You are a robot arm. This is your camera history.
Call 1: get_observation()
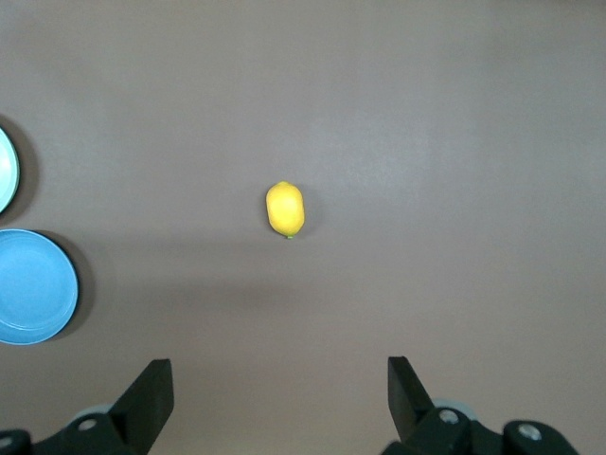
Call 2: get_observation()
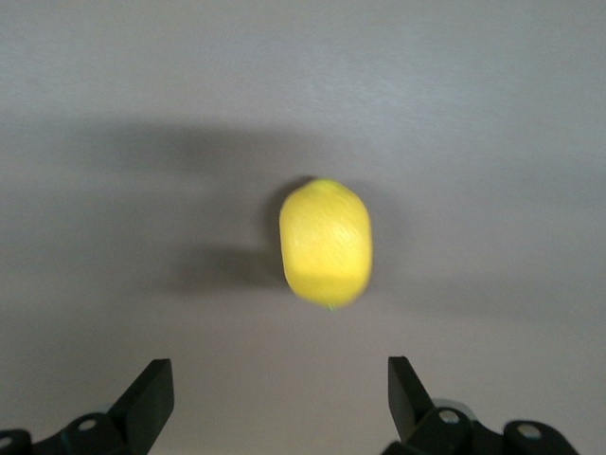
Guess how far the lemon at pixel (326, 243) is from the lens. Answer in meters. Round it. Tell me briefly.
Close to 0.21 m.
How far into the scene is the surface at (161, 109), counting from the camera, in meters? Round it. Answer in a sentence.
Its depth is about 0.24 m.
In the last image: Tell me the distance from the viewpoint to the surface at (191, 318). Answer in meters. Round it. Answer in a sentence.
I'd estimate 0.28 m.
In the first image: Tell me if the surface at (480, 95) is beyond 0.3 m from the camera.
yes
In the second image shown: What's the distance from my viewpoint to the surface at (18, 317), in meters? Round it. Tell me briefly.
Looks like 0.28 m.
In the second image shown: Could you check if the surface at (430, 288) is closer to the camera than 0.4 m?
yes
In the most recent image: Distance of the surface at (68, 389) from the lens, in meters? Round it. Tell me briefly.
Roughly 0.30 m.
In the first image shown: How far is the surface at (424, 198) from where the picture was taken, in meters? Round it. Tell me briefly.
0.61 m or so.
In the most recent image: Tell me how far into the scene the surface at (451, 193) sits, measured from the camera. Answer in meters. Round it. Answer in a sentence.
It's about 0.25 m away.
